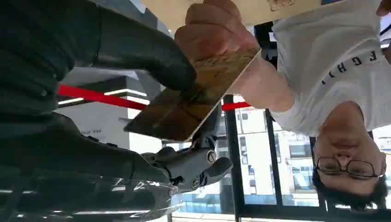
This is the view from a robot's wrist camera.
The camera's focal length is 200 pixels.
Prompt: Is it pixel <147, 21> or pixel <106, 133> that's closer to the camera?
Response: pixel <147, 21>

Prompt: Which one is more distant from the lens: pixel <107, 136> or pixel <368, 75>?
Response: pixel <107, 136>

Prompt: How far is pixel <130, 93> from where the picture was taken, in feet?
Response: 10.9

